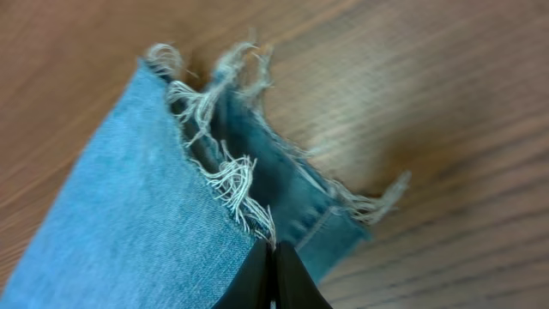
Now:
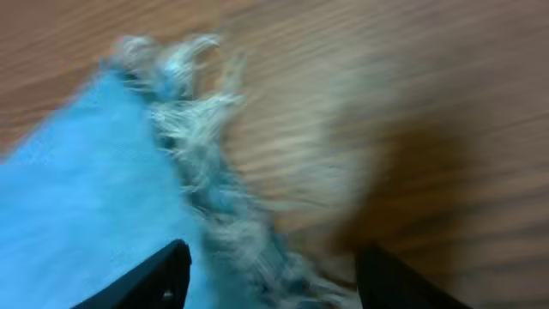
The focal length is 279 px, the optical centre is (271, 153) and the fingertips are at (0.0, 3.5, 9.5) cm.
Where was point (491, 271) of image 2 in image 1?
[502, 196]
